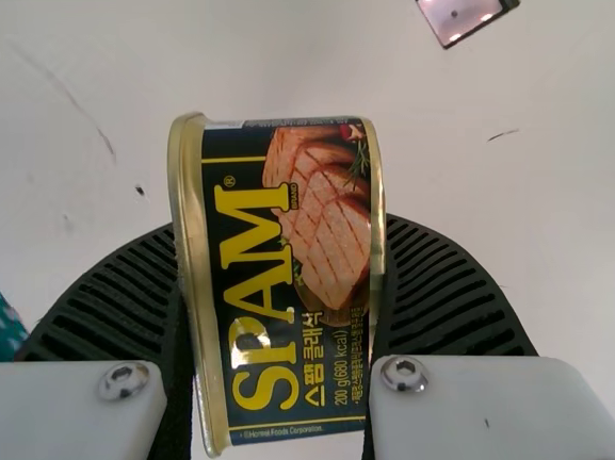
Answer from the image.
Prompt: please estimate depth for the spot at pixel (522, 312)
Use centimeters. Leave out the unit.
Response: 30.0

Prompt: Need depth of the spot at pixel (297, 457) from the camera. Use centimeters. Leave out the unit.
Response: 31.7

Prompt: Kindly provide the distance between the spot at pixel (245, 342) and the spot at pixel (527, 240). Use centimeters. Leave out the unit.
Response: 25.9

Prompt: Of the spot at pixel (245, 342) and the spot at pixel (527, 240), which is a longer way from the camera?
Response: spot at pixel (527, 240)

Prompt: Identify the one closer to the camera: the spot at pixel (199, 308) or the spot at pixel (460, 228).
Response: spot at pixel (199, 308)

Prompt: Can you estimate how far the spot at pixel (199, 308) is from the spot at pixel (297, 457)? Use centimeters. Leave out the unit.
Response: 26.9

